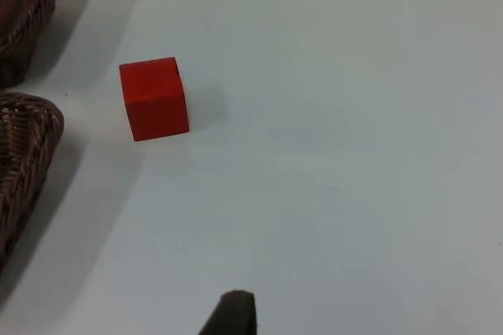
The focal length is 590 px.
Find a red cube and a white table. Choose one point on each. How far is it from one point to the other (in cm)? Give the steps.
Red cube: pixel (153, 97), depth: about 48.7 cm
White table: pixel (380, 136), depth: about 52.5 cm
Offset across the image: about 19.6 cm
Depth offset = 52.5 - 48.7 = 3.8 cm
Straight-line distance = sqrt(offset across the image^2 + depth offset^2) = sqrt(19.6^2 + 3.8^2) = 20.0 cm
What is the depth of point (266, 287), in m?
0.425
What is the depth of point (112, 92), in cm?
55.7
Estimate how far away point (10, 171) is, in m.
0.477
